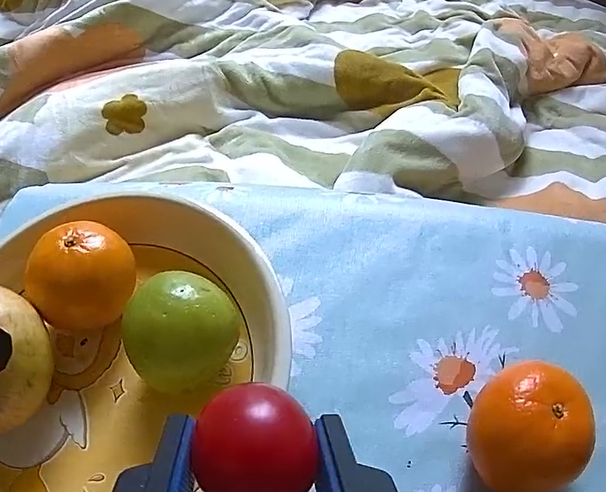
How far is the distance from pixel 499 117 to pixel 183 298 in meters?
0.48

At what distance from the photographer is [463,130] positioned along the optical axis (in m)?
0.49

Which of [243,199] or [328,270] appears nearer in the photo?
[328,270]

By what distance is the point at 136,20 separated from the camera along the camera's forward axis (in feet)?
2.34

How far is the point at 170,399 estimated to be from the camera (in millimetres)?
208

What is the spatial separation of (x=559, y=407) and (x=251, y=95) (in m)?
0.58

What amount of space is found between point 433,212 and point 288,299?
10.5cm

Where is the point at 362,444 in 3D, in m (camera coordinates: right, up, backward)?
(0.028, -0.087, -0.199)

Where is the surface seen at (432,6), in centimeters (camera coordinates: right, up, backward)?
(26.0, 47.3, -83.1)

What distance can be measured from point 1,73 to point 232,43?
1.279ft

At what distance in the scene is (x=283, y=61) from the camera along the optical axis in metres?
0.65

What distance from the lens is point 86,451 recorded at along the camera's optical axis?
7.57 inches

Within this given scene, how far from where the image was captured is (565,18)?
0.85 metres

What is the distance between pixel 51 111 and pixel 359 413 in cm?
63.2

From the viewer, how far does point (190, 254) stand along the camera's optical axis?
25.5cm

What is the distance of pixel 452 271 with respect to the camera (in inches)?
10.01

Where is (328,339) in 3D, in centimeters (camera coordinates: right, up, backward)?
(1.3, -4.6, -23.3)

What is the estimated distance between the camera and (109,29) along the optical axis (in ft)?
2.29

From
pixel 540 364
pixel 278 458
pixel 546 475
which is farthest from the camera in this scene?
pixel 540 364

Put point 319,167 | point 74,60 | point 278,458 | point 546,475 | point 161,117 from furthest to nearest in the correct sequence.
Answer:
point 74,60, point 161,117, point 319,167, point 546,475, point 278,458

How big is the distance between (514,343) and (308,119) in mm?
483

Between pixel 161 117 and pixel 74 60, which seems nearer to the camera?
pixel 161 117

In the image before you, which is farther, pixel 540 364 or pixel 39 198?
pixel 39 198
